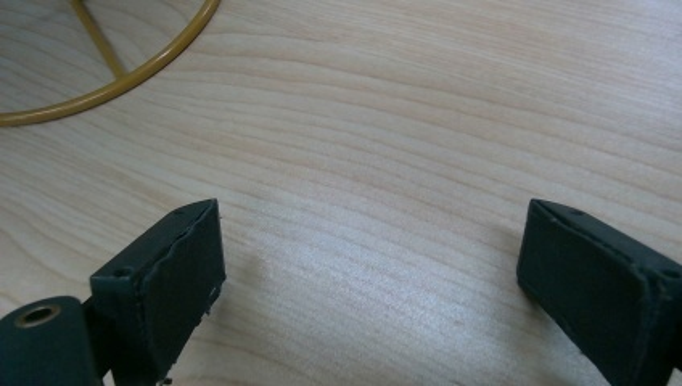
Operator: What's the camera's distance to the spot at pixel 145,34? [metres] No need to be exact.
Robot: 0.17 m
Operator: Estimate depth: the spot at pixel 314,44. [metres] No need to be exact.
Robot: 0.15 m
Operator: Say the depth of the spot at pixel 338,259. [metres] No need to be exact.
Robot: 0.11 m
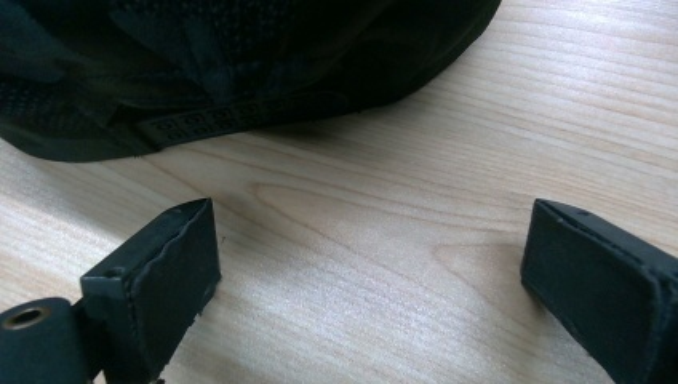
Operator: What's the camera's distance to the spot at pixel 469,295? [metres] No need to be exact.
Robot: 0.10 m
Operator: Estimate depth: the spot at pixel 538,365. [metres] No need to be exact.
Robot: 0.10 m
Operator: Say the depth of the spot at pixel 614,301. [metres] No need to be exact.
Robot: 0.06 m
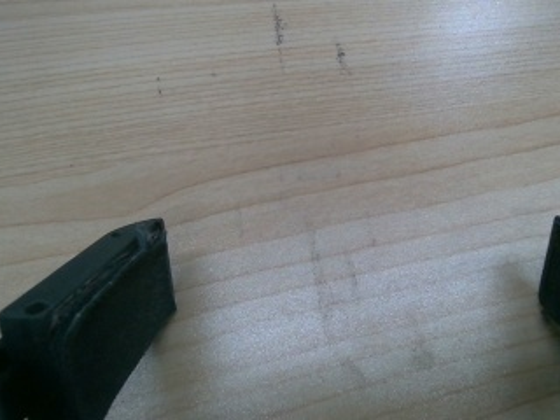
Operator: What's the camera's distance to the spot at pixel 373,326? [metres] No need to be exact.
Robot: 0.10 m
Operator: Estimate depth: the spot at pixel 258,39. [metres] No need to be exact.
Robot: 0.14 m
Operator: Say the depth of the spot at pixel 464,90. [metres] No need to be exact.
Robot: 0.13 m
